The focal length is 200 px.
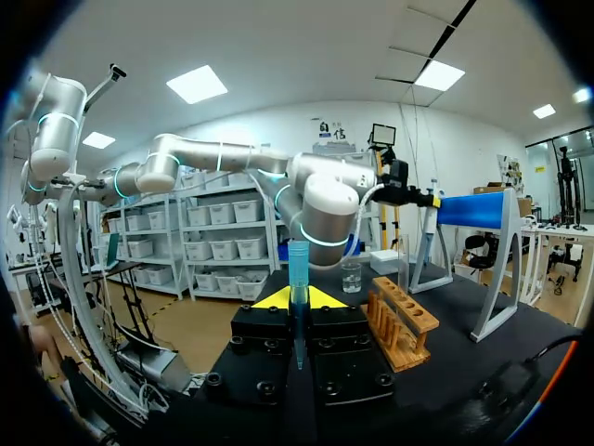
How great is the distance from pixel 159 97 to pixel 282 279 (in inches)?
106.62

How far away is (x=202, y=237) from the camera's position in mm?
2584

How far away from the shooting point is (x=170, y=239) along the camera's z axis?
2090 mm

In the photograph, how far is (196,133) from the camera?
265.4 centimetres

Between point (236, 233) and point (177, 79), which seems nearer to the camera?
point (177, 79)

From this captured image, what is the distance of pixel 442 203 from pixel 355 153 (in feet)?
5.588

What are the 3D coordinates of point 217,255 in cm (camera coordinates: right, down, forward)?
(-97.2, 44.4, 211.0)

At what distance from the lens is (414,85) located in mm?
1951

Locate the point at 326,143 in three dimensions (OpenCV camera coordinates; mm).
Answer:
(343, -1001, 2537)

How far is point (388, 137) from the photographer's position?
174.6 centimetres

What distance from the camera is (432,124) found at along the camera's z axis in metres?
2.444

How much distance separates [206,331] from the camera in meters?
1.458

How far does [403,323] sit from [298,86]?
267.0 centimetres

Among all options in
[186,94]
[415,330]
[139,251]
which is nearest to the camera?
[415,330]

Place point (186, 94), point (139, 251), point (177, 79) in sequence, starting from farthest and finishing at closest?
point (139, 251) > point (186, 94) > point (177, 79)

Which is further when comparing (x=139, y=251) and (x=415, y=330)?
(x=139, y=251)

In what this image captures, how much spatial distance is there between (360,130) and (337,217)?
2.621m

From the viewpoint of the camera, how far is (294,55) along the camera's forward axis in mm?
1541

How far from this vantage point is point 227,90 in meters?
2.021

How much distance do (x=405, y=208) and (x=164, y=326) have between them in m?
3.298

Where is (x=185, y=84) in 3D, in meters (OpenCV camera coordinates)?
(-1.347, -1.541, 1.585)

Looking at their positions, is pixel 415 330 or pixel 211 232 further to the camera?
pixel 211 232

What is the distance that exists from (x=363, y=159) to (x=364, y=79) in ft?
3.780
